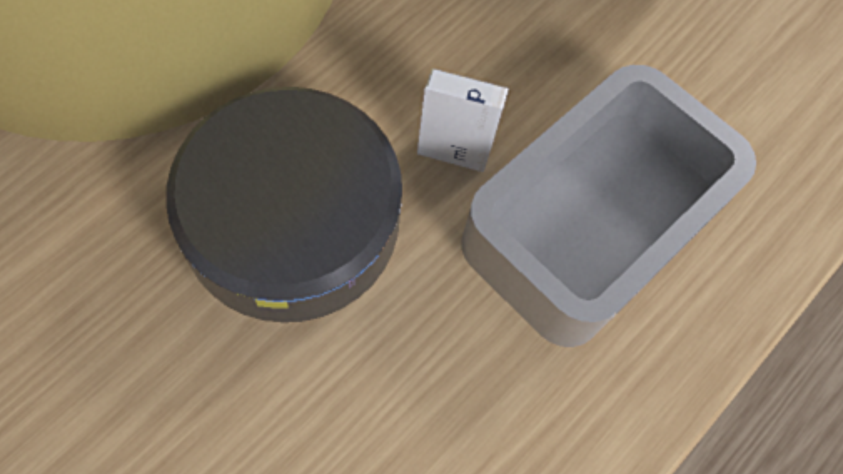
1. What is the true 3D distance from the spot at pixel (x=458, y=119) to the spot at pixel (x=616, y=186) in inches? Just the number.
2.8
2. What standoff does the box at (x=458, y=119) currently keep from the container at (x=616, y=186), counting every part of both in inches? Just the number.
0.5
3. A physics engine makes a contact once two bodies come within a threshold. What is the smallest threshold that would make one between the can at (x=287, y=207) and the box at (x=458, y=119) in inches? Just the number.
0.6
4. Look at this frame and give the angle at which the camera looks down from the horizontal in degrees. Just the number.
67
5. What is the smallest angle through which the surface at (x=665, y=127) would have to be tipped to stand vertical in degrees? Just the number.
0
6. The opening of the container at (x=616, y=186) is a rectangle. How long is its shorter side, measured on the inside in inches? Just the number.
1.9
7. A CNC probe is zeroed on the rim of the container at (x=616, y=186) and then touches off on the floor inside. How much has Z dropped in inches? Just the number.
1.0
